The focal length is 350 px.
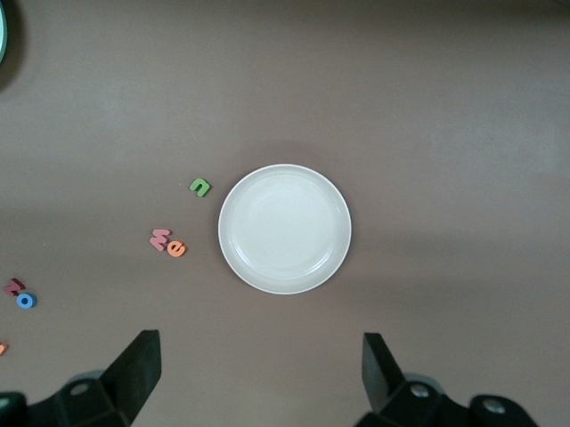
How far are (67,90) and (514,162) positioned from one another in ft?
2.243

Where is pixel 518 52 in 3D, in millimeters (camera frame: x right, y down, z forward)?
(340, -239, 501)

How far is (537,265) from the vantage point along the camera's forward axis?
0.549 metres

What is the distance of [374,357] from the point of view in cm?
12.6

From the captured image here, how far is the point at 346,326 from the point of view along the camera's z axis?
0.564m

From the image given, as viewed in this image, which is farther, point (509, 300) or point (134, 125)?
point (509, 300)

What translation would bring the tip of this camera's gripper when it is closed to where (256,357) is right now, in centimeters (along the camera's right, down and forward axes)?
(-4.0, 17.7, 40.8)

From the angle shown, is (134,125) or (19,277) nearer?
(134,125)

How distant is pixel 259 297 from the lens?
1.824 ft

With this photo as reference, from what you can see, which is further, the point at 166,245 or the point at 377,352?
the point at 166,245

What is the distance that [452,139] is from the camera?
51.9cm

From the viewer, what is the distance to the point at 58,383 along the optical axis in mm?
581

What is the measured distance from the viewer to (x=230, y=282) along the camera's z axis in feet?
1.812

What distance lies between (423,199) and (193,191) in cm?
35.5

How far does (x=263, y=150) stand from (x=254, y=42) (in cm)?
15.6

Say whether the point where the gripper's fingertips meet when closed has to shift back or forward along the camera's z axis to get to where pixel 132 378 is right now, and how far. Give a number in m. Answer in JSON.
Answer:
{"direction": "back", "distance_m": 0.042}

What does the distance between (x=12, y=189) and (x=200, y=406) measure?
0.464 m

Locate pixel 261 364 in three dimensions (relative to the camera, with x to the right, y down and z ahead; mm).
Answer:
(-43, 250, 574)

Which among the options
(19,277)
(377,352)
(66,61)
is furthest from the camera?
(19,277)

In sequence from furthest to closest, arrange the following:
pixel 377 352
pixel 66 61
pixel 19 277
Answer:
pixel 19 277 > pixel 66 61 > pixel 377 352

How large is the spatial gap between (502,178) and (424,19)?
0.874ft

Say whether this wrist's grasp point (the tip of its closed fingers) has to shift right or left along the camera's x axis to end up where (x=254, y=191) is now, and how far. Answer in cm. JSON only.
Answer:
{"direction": "left", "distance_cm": 3.9}

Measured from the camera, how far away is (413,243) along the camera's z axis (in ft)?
1.782

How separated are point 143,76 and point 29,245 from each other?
12.70 inches

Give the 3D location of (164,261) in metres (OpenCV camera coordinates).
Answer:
(-0.195, 0.075, 0.547)

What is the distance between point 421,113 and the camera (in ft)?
1.685

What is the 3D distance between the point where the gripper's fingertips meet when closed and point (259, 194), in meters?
0.372
